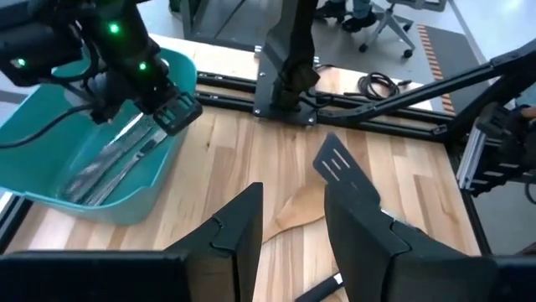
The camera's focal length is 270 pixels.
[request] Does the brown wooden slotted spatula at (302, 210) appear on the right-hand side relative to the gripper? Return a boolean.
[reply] true
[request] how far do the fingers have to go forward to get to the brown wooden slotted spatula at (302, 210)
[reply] 30.4 cm
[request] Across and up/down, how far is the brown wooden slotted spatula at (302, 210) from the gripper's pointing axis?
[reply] right 4.5 cm and down 19.4 cm
